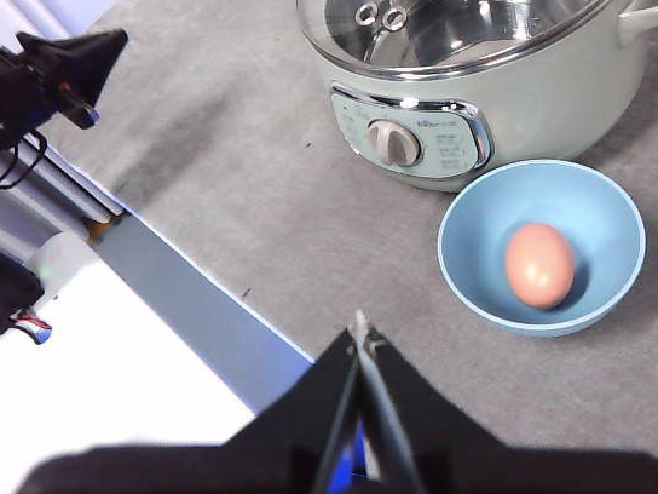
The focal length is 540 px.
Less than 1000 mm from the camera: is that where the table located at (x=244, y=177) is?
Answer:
yes
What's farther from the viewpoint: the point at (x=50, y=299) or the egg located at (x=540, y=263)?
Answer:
point at (x=50, y=299)
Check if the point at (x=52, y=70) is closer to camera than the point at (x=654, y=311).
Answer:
no
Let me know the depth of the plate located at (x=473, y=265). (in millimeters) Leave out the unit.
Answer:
366
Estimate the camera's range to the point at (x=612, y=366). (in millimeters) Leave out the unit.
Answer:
325
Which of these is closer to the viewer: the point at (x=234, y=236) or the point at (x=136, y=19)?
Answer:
point at (x=234, y=236)
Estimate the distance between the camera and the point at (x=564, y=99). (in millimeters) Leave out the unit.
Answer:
332
